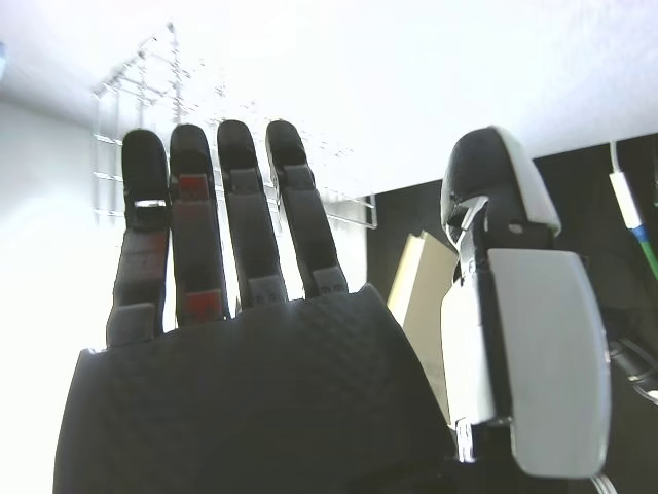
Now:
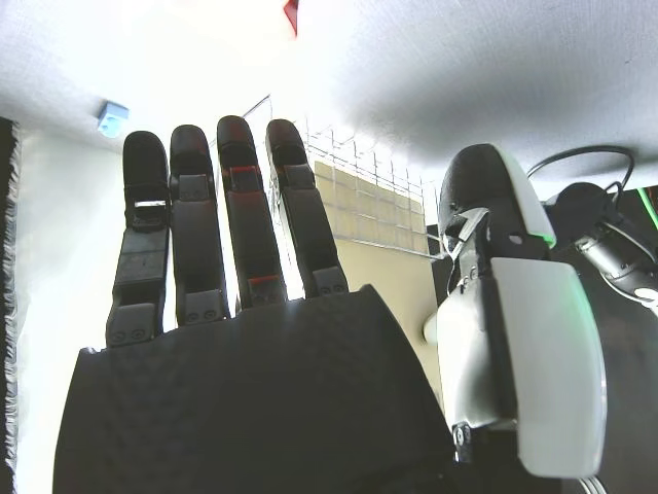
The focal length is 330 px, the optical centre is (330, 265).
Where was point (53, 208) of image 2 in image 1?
out of view
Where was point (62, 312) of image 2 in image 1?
out of view
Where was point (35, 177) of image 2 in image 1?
out of view
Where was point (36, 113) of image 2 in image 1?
out of view
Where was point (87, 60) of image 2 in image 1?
out of view
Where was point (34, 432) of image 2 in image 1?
out of view
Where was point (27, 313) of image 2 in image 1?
out of view
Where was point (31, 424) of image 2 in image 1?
out of view
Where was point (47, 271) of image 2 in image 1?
out of view
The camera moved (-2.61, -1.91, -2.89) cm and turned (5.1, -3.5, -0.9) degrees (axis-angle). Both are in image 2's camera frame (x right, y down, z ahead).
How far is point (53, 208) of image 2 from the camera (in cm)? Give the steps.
In image 1: out of view, so can't triangulate
Estimated depth ~ 23.5 cm
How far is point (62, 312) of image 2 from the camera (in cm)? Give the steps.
In image 1: out of view, so can't triangulate
Estimated depth ~ 23.7 cm
